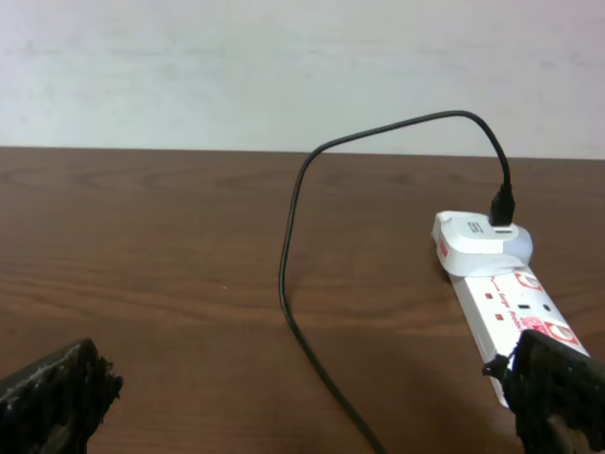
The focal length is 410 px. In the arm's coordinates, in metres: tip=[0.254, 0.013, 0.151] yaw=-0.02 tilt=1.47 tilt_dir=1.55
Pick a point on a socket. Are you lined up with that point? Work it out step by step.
Socket: at (511, 296)
Where the gripper would land if lowered straight down: below the image
Offset right in the image ≈ 0.156 m
Offset up in the image ≈ 0.174 m
Image right, in the arm's axes = (cos(yaw), sin(yaw)) = (cos(-0.02), sin(-0.02)) = (1.000, -0.020)
Image up, in the arm's axes = (-sin(yaw), cos(yaw)) = (0.020, 1.000)
Move = offset right × image right + offset up × image up = 0.156 × (1.000, -0.020) + 0.174 × (0.020, 1.000) = (0.159, 0.171) m
New position = tip + move = (0.254, 0.013) + (0.159, 0.171) = (0.413, 0.184) m
Length of the move = √(0.159² + 0.171²) = 0.233 m
Lined up (within 0.02 m)? 0.233 ≥ 0.02, so no
